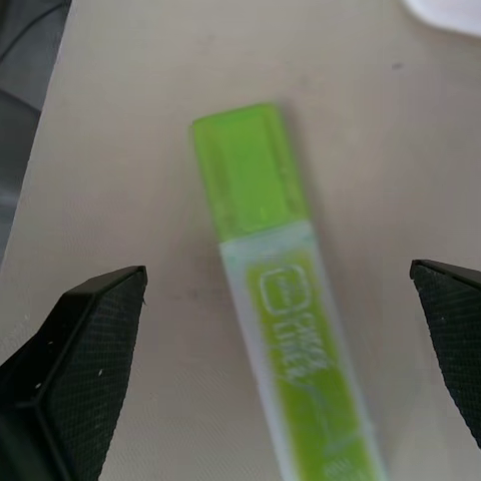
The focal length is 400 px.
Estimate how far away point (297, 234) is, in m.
0.108
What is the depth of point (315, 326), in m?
0.102
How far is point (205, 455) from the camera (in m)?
0.099
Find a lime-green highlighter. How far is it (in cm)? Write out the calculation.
Location: (285, 303)
Opposite edges: (238, 314), (329, 289)
Span in pixels = sqrt((329 - 238)^2 + (314 - 289)^2) = 94 px
True span: about 2.5 cm
Distance = focal length * true span / span in pixels = 400 * 2.5 / 94 = 10.6 cm
